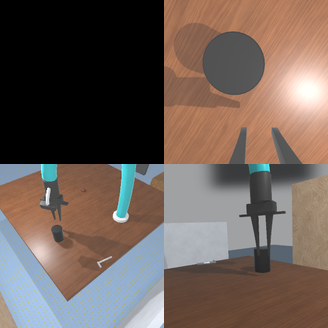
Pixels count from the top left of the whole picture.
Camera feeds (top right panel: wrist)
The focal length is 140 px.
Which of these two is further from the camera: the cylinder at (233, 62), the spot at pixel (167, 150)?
The spot at pixel (167, 150)
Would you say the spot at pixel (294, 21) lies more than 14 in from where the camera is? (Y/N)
N
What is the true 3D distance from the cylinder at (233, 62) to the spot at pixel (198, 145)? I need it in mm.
Around 160 mm
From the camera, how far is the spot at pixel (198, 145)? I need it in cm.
Around 21.1 cm
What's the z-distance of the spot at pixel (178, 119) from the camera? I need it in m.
Around 0.207 m
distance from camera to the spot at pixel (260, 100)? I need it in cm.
Around 20.2 cm
